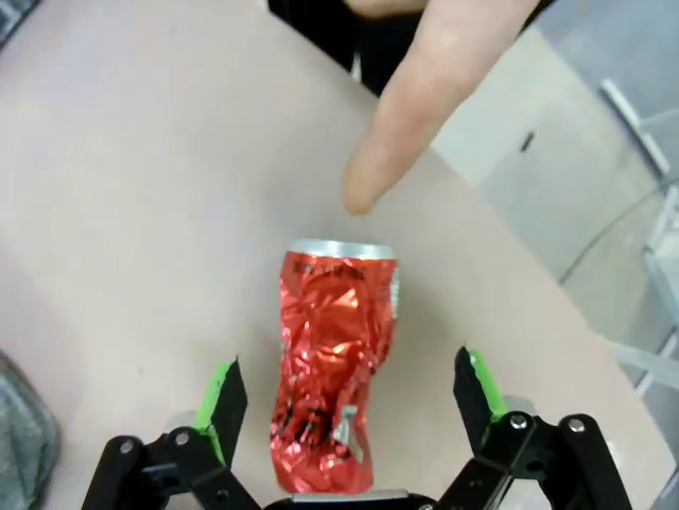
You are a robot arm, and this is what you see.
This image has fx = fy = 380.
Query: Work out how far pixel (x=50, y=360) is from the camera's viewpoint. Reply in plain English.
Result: The camera sees pixel (x=50, y=360) at a depth of 192 mm.
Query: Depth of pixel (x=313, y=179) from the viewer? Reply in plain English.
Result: Along the camera's viewing axis, pixel (x=313, y=179) is 209 mm out.
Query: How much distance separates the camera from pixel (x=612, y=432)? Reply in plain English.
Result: From where the picture was taken, pixel (x=612, y=432) is about 240 mm away.
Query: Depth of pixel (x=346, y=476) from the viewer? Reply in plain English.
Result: From where the picture was taken, pixel (x=346, y=476) is about 163 mm away.
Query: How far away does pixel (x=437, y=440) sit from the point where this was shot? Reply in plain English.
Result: Pixel (x=437, y=440) has a depth from the camera of 220 mm.
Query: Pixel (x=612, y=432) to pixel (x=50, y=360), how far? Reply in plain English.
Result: Taking depth into account, pixel (x=612, y=432) and pixel (x=50, y=360) are 419 mm apart.
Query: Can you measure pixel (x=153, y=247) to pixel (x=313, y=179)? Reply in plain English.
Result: Between pixel (x=153, y=247) and pixel (x=313, y=179), the distance is 97 mm.
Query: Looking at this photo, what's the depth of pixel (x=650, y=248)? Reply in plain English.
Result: The camera is separated from pixel (x=650, y=248) by 1326 mm.
